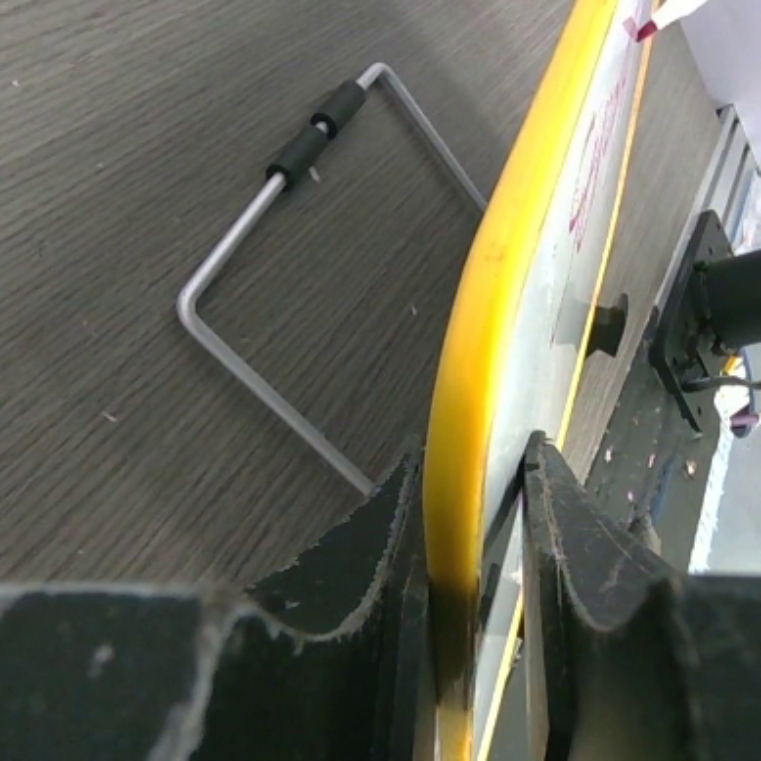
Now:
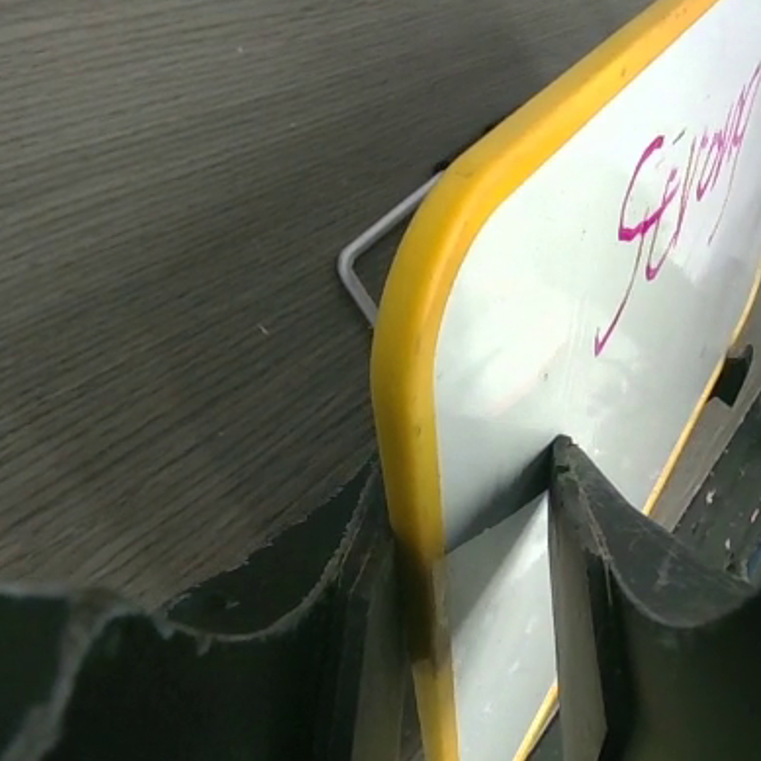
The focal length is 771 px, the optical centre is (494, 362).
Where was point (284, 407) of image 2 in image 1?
[151, 499]
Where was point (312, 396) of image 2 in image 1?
[181, 476]
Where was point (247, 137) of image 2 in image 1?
[47, 192]
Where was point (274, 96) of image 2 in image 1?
[72, 134]
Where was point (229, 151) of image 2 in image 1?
[27, 214]
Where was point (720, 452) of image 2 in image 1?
[613, 407]
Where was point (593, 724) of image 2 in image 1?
on the gripper
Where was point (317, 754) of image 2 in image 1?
on the gripper
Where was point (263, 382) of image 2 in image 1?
[120, 478]
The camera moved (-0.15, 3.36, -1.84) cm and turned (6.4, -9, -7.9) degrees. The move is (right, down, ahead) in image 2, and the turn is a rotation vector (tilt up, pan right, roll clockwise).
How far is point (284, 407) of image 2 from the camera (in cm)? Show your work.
Same point in image 1: (151, 499)
Lens distortion: small
Without the rotation = (151, 499) rotated by (-6.4, 9, 7.9) degrees = (261, 540)
Shift in y = 540 - 407 = 133 px
Pixels from centre = 540 - 362 = 178 px
Depth = (focal length · move down - pixels from centre · move ahead) / shift = (771 · 3.36 - 178 · (-1.84)) / 133 = (2590.56 - (-327.52)) / 133 = 2918.08 / 133 = 21.9 cm
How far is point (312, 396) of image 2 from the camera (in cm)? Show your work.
Same point in image 1: (181, 476)
Lens distortion: small
Without the rotation = (181, 476) rotated by (-6.4, 9, 7.9) degrees = (292, 523)
Shift in y = 523 - 396 = 127 px
Pixels from centre = 523 - 362 = 161 px
Depth = (focal length · move down - pixels from centre · move ahead) / shift = (771 · 3.36 - 161 · (-1.84)) / 127 = (2590.56 - (-296.24)) / 127 = 2886.8 / 127 = 22.7 cm
